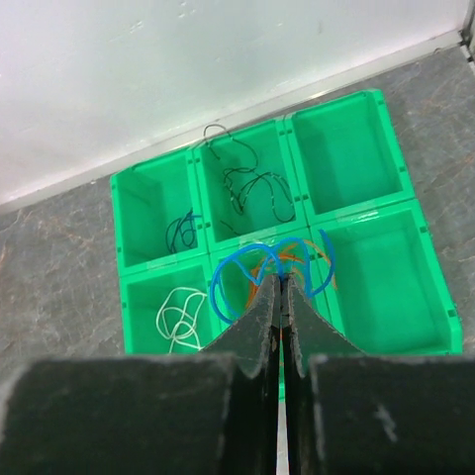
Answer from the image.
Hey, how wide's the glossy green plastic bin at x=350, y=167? approx. 4.6 inches
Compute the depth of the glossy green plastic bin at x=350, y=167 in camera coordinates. approx. 20.5 inches
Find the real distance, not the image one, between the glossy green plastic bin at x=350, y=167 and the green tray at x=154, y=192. approx. 11.4 inches
